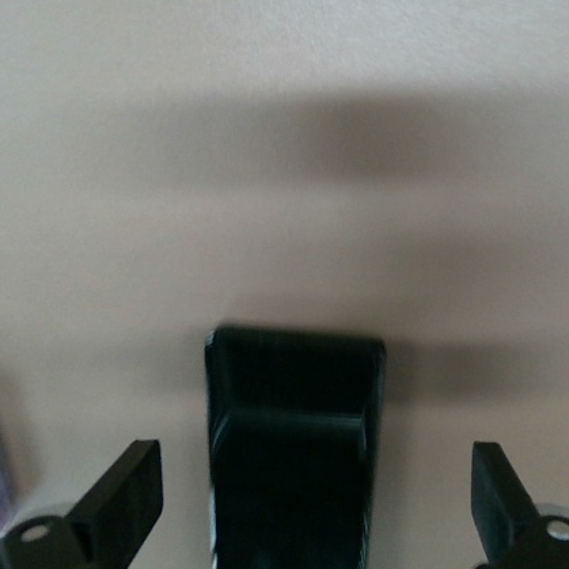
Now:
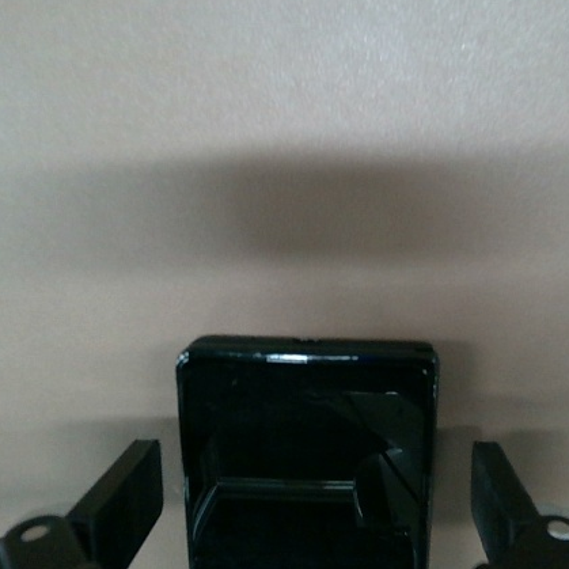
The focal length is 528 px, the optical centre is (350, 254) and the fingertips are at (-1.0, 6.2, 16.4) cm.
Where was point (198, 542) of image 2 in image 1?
[216, 455]
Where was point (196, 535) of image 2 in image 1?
[214, 448]
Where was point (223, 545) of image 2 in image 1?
[233, 462]
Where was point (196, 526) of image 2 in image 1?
[215, 440]
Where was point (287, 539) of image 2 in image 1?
[275, 457]
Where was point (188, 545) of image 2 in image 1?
[208, 453]
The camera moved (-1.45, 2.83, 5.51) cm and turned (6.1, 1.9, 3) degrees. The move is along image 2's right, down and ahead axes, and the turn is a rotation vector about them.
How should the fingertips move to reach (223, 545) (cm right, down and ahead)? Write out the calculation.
Match in image 1: (233, 462)
Lens distortion: small
With the camera's turn undone = (233, 462) rotated by (-6.1, -1.9, -3) degrees = (221, 539)
Parallax in y = 539 - 545 = -6 px, too small to triangulate
Depth ≈ 14.5 cm
Right of the camera = (x - centre x) * depth / focal length = (223 - 350) * 14.5 / 528 = -3.5 cm
Down from the camera = (y - centre y) * depth / focal length = (545 - 254) * 14.5 / 528 = 8.0 cm
Offset = (right, down, depth) - fingertips = (-3.5, 8.0, 14.5) - (-1.0, 6.2, 16.4) = (-2.5, 1.8, -1.9) cm
Between the fingers? maybe
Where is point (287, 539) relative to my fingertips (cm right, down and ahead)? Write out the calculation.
Match in image 1: (275, 457)
Lens distortion: small
With the camera's turn undone = (275, 457) rotated by (-6.1, -1.9, -3) degrees = (266, 530)
Parallax in x = 266 - 287 = -21 px
Pixels from centre = 266 - 350 = -84 px
Depth = (focal length * move right - pixels from centre * move ahead) / parallax = (528 * (-1.45) - (-84) * 5.51) / (-21) = (-765.6 - (-462.84)) / (-21) = -302.76 / (-21) = 14.4 cm
Right of the camera = (x - centre x) * depth / focal length = (287 - 350) * 14.4 / 528 = -1.7 cm
Down from the camera = (y - centre y) * depth / focal length = (539 - 254) * 14.4 / 528 = 7.8 cm
Offset = (right, down, depth) - fingertips = (-1.7, 7.8, 14.4) - (-1.0, 6.2, 16.4) = (-0.7, 1.6, -2.0) cm
Between the fingers? maybe
